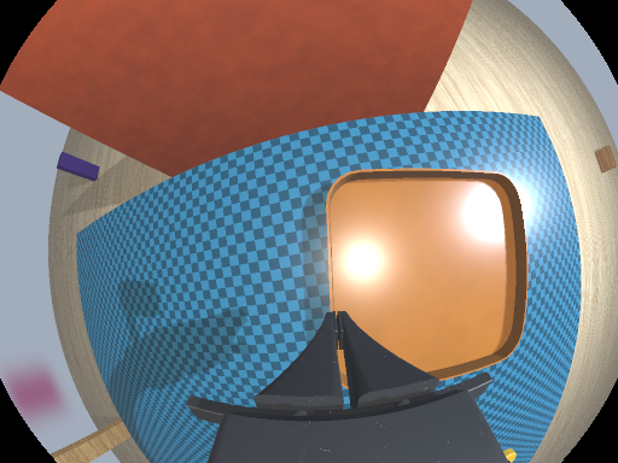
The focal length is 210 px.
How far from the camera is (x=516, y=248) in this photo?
175 millimetres

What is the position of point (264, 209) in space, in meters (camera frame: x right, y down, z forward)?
(-0.049, -0.025, 0.233)

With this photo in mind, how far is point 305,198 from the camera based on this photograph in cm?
22.7

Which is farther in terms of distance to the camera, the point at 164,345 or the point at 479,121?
the point at 164,345

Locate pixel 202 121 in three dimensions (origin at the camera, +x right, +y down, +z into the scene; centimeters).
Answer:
(-32.4, -33.5, 53.0)

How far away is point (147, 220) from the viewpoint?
26.3 cm

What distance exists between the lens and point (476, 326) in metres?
0.176

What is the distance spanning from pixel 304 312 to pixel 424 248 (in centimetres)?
14.2

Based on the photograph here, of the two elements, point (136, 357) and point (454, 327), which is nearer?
point (454, 327)

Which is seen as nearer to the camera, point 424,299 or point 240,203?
point 424,299

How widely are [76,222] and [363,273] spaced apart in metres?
2.790

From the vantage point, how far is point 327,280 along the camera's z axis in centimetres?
21.4

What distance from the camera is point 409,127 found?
218mm

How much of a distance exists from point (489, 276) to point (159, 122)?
0.801 meters

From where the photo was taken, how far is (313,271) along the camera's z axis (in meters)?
0.217

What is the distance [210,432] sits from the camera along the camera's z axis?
0.209 meters

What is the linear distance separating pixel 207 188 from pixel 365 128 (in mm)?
210

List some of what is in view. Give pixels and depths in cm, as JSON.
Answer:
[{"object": "tray", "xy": [430, 264], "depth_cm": 19.6}]
